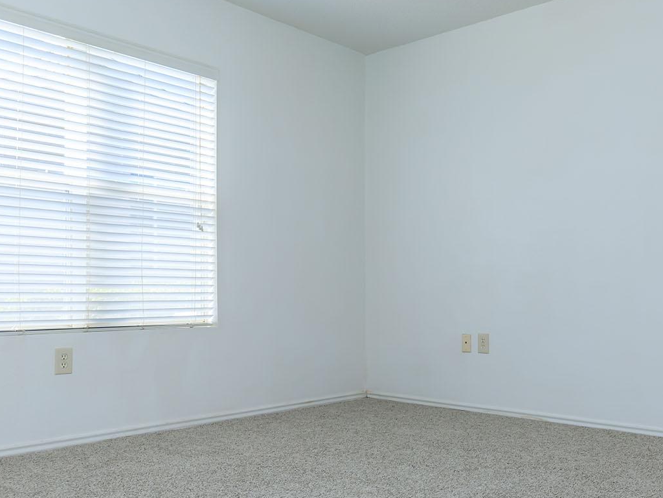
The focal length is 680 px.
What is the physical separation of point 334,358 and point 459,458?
1640mm

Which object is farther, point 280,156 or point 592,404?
point 280,156

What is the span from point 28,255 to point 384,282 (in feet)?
6.75

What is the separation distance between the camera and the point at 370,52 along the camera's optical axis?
454cm

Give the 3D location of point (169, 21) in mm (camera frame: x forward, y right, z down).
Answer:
(3610, -774, -1121)

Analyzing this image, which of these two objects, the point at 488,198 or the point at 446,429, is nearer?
the point at 446,429

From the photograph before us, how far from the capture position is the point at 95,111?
336 centimetres

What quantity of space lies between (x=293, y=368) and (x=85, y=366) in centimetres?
121

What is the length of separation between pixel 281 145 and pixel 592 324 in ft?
6.63

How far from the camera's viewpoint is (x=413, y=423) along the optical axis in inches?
134

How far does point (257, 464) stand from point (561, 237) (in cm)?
192

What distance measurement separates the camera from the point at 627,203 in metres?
3.21

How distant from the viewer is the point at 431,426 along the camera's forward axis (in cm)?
332

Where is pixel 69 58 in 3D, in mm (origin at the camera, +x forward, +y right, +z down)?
(3286, -1141, -836)

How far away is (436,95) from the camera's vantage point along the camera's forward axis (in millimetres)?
4149

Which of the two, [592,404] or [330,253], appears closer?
[592,404]

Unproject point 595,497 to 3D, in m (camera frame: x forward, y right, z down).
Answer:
(2.10, 0.88, 0.82)

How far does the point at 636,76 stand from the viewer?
3.21 m

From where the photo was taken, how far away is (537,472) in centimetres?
242

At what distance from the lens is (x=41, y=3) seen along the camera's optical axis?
319 centimetres

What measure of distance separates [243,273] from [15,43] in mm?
1480
